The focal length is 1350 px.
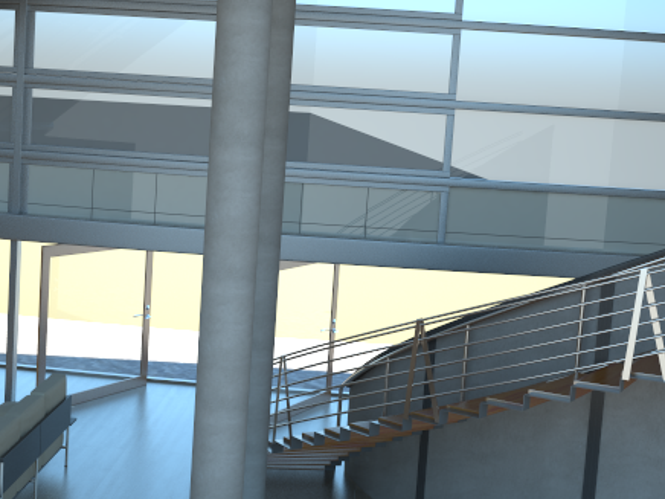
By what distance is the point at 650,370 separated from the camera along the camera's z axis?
391 inches

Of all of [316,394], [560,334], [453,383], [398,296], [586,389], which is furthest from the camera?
[398,296]

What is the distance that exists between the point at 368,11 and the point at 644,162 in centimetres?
363

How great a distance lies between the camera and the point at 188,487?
42.9 feet

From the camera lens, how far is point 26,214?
51.4 ft

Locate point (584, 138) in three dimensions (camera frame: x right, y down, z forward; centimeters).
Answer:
(288, -127, 1567)

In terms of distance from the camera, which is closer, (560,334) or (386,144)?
(560,334)

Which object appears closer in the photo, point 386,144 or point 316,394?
point 386,144

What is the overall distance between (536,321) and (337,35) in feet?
17.3

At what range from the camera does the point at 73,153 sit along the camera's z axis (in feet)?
51.4

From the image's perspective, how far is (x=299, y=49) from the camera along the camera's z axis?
15407 millimetres

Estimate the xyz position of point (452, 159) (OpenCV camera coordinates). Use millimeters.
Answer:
(1364, -1028, 15579)

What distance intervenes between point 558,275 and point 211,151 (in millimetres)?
7167

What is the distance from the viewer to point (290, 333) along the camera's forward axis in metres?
16.1

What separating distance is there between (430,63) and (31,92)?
4644 millimetres

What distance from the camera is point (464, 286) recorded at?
2973cm

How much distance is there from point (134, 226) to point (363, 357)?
19.4 feet

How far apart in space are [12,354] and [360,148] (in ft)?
15.8

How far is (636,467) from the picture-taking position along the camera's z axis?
36.1 feet

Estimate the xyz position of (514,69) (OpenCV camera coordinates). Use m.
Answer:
(2.06, -2.04, 15.50)

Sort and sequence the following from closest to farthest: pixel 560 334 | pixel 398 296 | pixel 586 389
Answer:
pixel 586 389
pixel 560 334
pixel 398 296

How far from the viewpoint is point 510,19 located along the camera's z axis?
608 inches

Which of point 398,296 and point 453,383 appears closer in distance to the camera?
point 453,383
